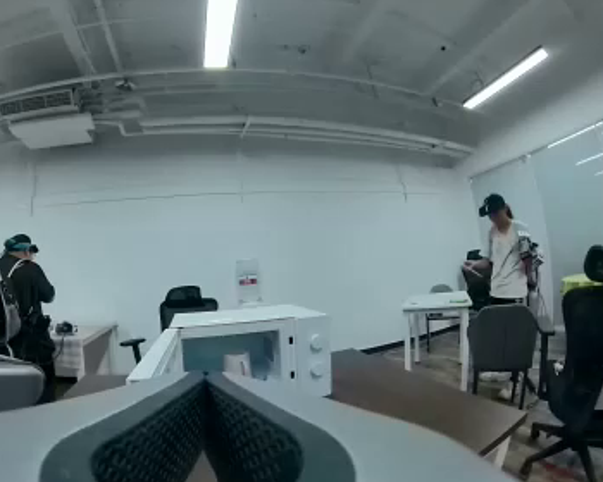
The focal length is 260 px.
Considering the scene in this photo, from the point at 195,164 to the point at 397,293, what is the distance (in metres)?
3.09

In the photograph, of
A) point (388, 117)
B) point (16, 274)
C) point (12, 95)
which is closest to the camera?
point (16, 274)

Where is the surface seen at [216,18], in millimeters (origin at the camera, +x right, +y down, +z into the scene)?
(-440, -1483, 1369)

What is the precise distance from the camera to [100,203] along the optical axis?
2.29m

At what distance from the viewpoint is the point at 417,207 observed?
158.76 inches

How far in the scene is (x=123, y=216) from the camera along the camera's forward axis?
2.38m

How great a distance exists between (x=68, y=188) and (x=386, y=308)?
14.036 ft

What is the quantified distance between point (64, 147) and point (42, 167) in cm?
38.4

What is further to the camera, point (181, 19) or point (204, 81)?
point (204, 81)

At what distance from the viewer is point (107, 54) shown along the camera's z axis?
1.89 m

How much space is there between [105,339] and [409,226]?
4.08 m

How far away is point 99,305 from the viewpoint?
2.13m

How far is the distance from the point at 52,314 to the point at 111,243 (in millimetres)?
1068

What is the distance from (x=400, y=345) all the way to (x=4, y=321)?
4215 millimetres

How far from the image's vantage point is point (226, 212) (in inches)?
112.35

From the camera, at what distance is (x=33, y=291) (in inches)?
39.96

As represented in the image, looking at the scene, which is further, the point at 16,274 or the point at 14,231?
the point at 14,231

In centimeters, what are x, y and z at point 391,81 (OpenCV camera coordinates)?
(146.1, -231.9, 372.8)

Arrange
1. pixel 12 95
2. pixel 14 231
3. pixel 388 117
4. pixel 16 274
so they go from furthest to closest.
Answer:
1. pixel 388 117
2. pixel 14 231
3. pixel 12 95
4. pixel 16 274

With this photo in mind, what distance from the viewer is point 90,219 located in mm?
2218

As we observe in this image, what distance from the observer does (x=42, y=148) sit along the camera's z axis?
204.6cm

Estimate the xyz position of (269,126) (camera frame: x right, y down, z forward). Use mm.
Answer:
(-299, -1264, 2781)

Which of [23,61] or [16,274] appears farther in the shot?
[23,61]
